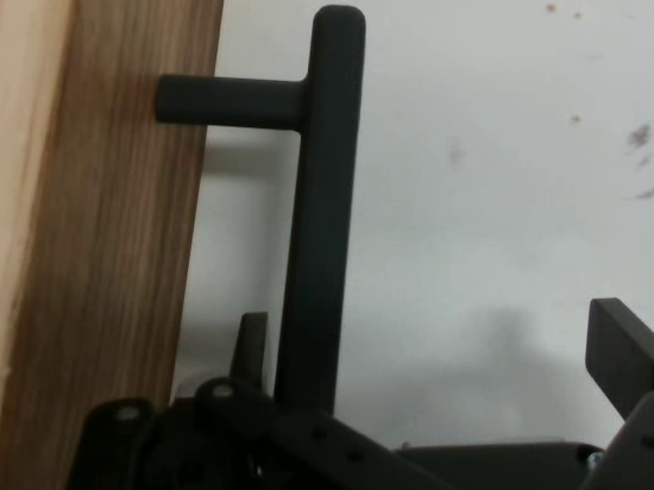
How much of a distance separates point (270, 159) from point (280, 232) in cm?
2.6

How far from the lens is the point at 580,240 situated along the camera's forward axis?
0.229 metres

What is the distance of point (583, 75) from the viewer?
0.244m

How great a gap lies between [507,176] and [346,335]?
0.242 ft

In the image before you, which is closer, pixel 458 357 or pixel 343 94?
pixel 343 94

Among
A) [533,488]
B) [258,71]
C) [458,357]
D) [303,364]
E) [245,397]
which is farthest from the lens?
[258,71]

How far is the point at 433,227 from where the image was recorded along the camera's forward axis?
0.233 metres

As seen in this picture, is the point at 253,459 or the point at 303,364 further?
the point at 303,364

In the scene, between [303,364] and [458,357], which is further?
[458,357]

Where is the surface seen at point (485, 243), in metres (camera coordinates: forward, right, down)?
(0.231, 0.051, -0.001)

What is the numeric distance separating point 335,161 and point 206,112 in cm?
3.8

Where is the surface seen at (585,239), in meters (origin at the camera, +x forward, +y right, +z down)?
(0.229, 0.081, -0.002)

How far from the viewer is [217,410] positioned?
12.8 centimetres

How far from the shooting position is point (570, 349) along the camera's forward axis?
22.1 cm

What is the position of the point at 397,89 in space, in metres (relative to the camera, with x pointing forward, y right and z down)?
(0.248, 0.024, -0.053)

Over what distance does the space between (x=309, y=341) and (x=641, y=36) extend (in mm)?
163

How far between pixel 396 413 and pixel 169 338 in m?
0.073

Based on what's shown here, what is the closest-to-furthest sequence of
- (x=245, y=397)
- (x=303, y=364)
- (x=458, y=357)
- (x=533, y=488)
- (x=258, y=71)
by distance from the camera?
1. (x=533, y=488)
2. (x=245, y=397)
3. (x=303, y=364)
4. (x=458, y=357)
5. (x=258, y=71)

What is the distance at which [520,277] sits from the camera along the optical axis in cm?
22.7

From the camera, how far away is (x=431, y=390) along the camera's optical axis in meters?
0.219

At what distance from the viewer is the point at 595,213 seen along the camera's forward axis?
0.231 meters

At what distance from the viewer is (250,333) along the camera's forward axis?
0.172 metres

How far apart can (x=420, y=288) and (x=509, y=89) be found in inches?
2.96
